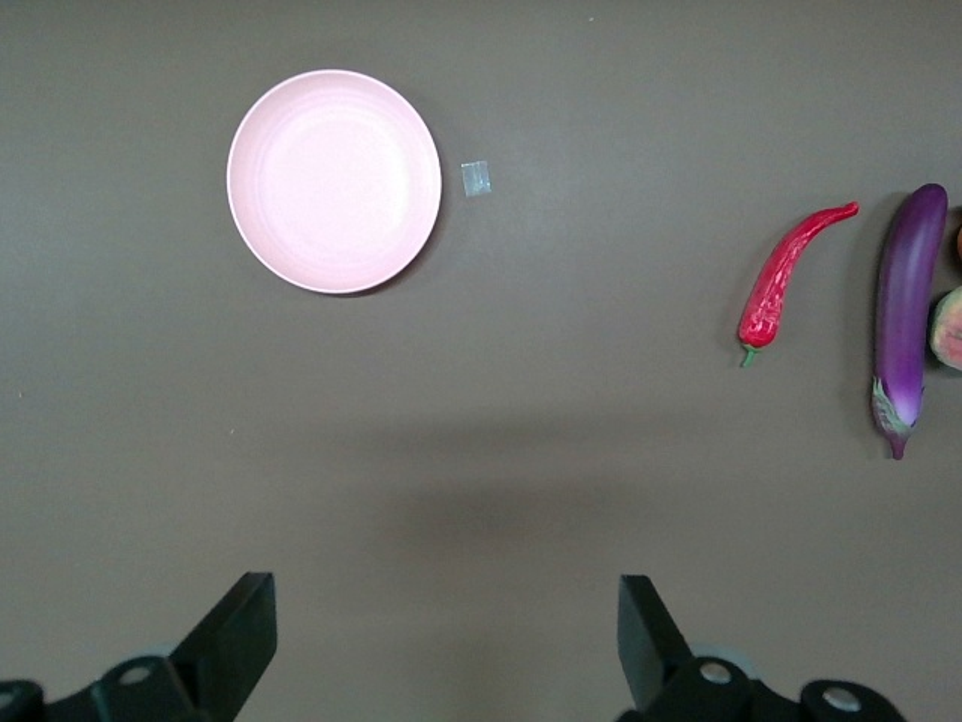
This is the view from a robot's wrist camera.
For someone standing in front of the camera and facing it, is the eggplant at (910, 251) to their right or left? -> left
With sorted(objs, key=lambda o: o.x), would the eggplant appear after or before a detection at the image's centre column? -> after
